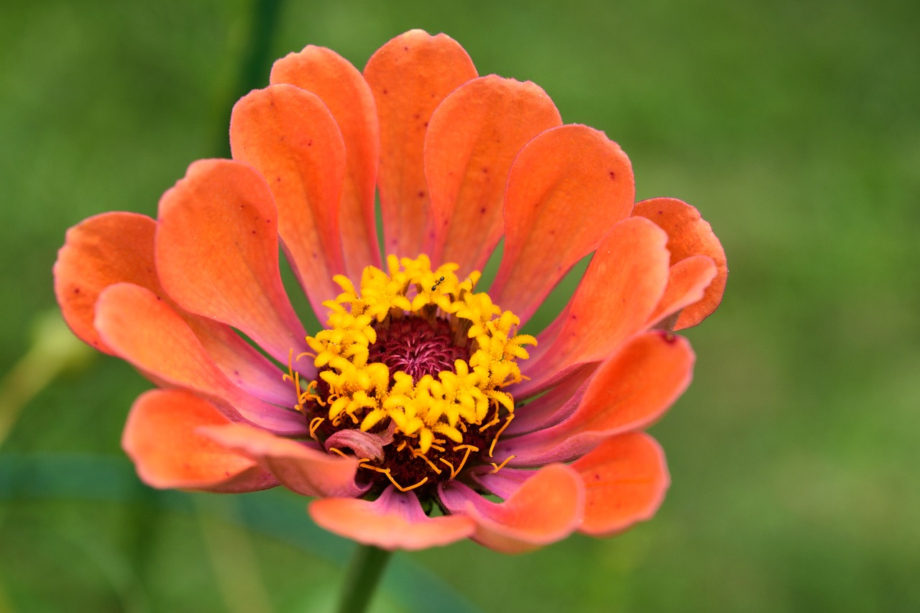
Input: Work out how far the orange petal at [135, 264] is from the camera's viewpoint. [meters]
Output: about 0.15 meters
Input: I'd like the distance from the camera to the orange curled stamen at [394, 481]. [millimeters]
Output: about 162 millimeters
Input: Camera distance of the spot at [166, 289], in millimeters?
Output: about 151 millimeters
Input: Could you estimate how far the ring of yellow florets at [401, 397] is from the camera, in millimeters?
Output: about 164 millimeters
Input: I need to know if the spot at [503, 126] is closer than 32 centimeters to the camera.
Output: yes
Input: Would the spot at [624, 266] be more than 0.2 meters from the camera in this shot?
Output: no
